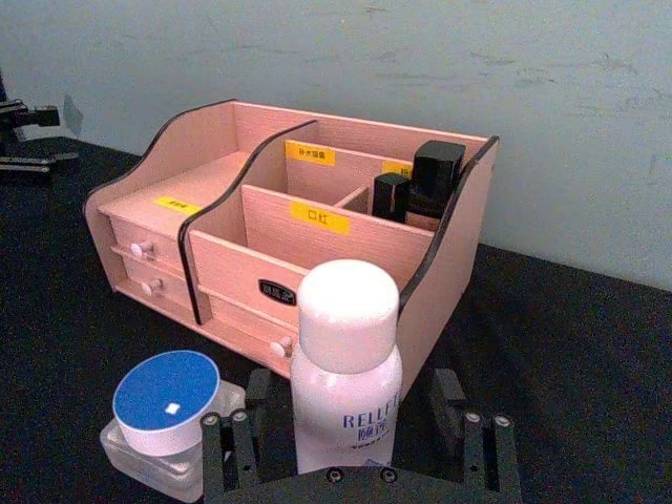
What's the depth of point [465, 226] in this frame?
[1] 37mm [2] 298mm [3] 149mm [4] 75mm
2
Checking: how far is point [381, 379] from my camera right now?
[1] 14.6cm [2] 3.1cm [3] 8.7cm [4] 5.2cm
1
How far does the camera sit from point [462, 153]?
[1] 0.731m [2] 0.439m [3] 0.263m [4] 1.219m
3
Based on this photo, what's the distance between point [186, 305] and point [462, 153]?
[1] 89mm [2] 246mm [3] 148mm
2
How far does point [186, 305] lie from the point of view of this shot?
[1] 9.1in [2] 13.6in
2
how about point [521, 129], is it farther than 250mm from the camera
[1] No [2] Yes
2
